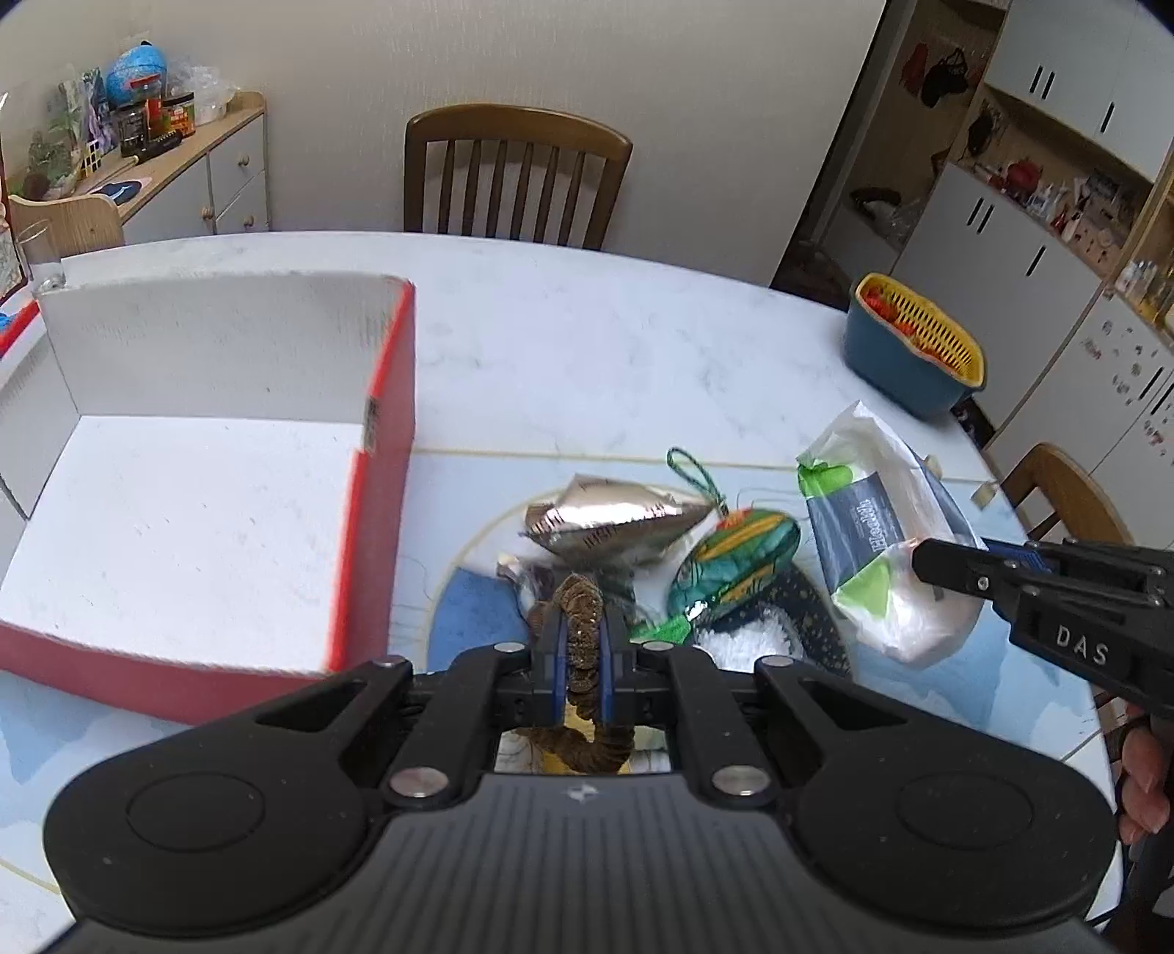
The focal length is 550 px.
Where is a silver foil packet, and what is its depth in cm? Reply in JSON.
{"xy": [610, 525], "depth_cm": 25.8}
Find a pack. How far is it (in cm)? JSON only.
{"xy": [881, 544], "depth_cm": 21.3}
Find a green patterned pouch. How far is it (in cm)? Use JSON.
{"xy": [734, 566], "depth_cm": 26.7}
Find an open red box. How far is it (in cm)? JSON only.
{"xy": [184, 514], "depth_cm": 26.4}
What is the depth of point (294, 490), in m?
0.294
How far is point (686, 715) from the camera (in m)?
0.079
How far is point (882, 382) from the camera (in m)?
0.499
